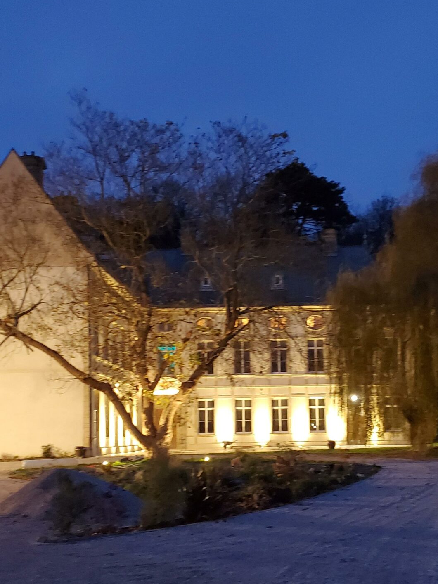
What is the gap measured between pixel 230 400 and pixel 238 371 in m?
1.41

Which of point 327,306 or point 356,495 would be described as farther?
point 327,306

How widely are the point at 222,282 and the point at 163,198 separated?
8.76ft

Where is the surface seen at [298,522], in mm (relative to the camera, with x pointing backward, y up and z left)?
(-12897, -3264, -1126)

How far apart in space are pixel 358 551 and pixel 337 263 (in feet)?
122

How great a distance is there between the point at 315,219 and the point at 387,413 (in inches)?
958

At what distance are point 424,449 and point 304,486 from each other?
444 inches

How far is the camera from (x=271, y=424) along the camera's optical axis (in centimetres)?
4208

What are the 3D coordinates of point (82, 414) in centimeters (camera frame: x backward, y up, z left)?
(-3318, -438, 490)

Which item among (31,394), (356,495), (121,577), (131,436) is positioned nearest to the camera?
(121,577)

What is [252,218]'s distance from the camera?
23.6m

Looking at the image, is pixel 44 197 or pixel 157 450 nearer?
pixel 157 450

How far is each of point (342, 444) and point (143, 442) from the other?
54.7ft

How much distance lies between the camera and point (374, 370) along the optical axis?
2810 centimetres

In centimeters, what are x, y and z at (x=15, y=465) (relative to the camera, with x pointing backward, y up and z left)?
(-3017, -567, 664)

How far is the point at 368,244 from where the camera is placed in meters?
54.1

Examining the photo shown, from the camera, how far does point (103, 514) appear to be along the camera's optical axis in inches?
523

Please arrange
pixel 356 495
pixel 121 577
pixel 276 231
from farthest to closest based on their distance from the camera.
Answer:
pixel 276 231 → pixel 356 495 → pixel 121 577

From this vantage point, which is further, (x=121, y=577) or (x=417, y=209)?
(x=417, y=209)

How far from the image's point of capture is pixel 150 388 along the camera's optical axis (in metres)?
23.9

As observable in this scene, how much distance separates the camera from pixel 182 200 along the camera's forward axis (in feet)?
80.1

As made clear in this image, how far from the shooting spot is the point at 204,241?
24.2 m

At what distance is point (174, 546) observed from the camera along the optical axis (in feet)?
36.4
